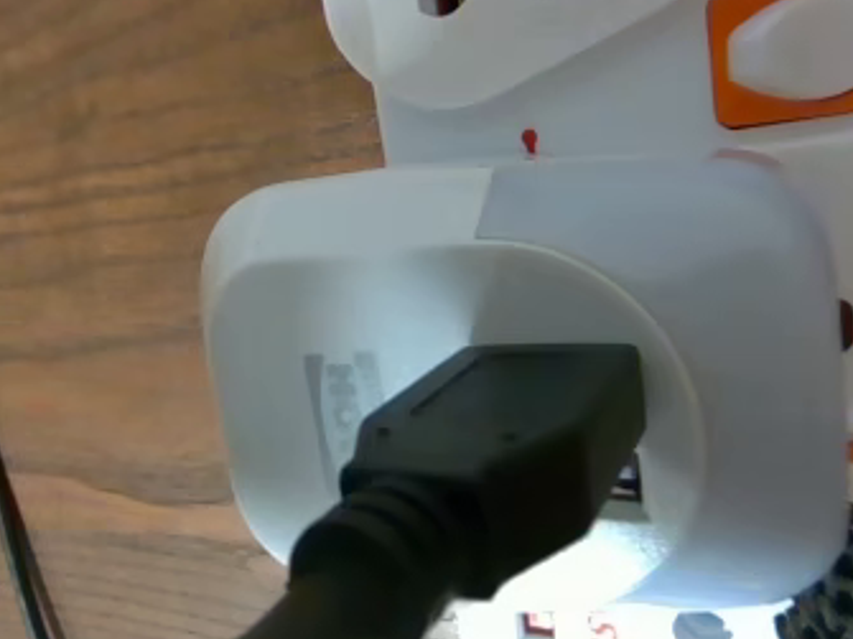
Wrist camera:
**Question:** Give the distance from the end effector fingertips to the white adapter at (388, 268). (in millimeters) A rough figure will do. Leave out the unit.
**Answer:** 39

